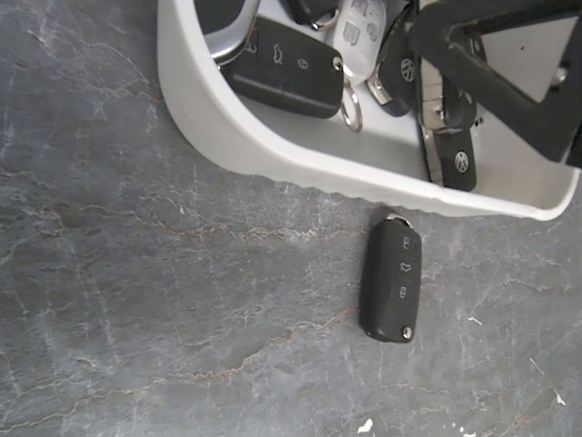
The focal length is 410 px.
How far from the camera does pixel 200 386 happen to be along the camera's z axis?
0.178 m

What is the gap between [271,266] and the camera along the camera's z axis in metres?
0.205

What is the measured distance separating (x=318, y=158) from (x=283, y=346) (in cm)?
10.1

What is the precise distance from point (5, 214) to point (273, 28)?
13.6cm

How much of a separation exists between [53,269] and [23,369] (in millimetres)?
36

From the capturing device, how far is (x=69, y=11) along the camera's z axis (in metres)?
0.168

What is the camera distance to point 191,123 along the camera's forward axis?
15.9 centimetres

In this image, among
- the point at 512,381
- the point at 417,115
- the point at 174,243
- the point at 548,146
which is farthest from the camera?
the point at 512,381

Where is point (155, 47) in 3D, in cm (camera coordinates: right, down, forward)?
(-6.0, -7.0, 18.6)

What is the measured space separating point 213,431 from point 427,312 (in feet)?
0.501

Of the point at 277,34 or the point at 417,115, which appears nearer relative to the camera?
the point at 277,34

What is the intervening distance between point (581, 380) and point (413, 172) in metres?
0.266

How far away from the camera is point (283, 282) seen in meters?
0.207

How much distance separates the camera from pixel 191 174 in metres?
0.187

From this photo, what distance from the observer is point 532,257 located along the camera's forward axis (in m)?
0.335

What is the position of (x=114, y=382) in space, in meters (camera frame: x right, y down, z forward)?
(-0.072, 0.063, 0.159)

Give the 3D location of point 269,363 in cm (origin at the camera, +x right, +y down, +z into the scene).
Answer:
(-1.1, 6.8, 19.8)

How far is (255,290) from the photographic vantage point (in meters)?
0.198

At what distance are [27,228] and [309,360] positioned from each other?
0.463 feet

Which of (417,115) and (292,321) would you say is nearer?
(292,321)

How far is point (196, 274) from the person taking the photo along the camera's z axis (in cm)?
18.3

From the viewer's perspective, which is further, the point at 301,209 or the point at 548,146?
the point at 301,209

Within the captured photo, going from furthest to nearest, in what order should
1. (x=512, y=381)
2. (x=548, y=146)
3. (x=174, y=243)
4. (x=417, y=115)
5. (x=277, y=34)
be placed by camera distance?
(x=512, y=381), (x=417, y=115), (x=277, y=34), (x=174, y=243), (x=548, y=146)
